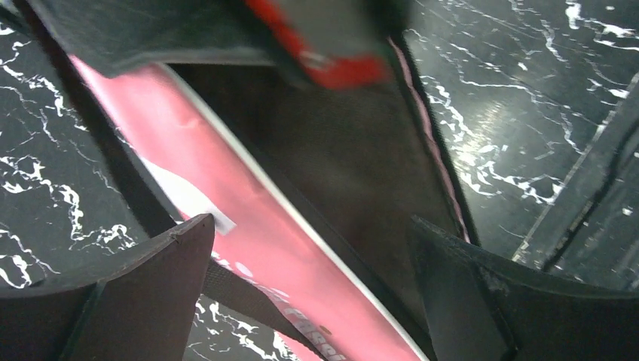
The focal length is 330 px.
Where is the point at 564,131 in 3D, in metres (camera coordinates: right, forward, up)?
(0.234, 0.302, 0.049)

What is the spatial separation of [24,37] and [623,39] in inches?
24.27

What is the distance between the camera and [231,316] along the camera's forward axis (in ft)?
1.159

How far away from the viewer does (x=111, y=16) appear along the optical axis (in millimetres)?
71

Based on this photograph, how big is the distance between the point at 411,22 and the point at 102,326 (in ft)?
1.113

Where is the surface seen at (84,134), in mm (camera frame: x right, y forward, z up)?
(-259, 367, 56)

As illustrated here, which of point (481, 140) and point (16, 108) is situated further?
point (16, 108)

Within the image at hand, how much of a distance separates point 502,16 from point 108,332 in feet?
1.229

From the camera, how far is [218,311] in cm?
35.5

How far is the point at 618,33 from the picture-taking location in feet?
0.959

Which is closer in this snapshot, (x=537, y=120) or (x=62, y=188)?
(x=537, y=120)

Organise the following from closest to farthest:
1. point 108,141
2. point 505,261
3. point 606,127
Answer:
point 505,261
point 606,127
point 108,141

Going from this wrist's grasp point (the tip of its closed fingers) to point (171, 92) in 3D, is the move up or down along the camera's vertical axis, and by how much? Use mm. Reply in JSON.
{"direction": "up", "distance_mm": 48}

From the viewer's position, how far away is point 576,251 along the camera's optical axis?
1.010 ft

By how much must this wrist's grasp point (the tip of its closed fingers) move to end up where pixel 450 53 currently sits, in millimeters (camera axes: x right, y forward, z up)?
(134, 162, 143)

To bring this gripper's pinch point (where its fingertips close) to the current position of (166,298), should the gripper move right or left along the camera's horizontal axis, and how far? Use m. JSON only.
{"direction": "left", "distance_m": 0.045}

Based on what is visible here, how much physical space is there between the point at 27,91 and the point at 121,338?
0.433 meters

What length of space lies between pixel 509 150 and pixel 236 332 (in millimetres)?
336

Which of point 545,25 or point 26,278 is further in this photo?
point 26,278

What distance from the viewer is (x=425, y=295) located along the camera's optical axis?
0.409 ft

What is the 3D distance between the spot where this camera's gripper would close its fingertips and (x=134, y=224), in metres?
0.293

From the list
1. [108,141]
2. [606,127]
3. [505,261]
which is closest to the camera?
[505,261]

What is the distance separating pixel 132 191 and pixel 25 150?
0.475 feet

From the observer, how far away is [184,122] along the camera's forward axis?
113 millimetres

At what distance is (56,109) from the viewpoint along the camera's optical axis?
0.369 m

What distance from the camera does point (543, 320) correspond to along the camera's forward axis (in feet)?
0.200

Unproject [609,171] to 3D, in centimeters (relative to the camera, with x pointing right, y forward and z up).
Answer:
(27.7, 30.2, 1.2)
